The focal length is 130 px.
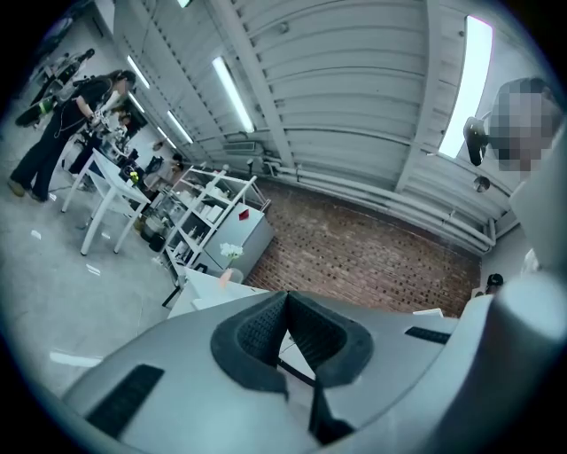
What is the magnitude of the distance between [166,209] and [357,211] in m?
4.130

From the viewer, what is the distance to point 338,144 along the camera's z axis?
1.830 metres

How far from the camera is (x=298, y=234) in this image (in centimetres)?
218.0

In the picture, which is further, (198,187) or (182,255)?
(198,187)

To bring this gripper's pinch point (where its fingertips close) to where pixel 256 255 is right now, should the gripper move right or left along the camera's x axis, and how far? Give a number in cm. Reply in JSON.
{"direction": "left", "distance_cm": 45.8}

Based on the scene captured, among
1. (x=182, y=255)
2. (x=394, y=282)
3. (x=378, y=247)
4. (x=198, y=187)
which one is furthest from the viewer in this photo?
(x=198, y=187)

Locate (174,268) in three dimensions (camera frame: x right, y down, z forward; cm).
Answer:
(-171.7, 66.5, 168.1)

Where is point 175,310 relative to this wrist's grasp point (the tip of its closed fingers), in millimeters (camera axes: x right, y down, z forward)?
(-676, 466, 487)

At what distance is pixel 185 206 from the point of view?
2.457 meters

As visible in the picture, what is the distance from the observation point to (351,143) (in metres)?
1.690

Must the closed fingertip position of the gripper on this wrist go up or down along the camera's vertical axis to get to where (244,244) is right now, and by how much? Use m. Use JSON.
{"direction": "down", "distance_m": 0.190}

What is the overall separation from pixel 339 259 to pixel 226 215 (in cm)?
178.6

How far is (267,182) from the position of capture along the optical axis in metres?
3.059

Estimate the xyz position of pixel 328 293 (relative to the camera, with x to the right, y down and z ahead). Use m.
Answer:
(0.563, 0.903, 1.635)

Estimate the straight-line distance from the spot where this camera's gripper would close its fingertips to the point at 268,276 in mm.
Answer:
2012

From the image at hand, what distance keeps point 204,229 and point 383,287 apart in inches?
113.71

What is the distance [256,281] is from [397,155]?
9.014 ft

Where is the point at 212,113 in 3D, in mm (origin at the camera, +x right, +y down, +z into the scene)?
(-1817, -2750, 2498)

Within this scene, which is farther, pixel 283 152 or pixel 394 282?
pixel 283 152

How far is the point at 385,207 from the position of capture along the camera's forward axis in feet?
5.896

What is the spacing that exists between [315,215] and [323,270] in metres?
0.934

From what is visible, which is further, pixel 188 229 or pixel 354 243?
pixel 188 229

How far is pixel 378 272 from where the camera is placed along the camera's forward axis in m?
1.565

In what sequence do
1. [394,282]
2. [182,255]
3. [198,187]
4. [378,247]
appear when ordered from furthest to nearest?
[198,187] > [182,255] > [378,247] > [394,282]

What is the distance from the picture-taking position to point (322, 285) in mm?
1702

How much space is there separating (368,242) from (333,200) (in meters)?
0.942

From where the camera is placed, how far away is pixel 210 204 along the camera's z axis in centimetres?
250.5
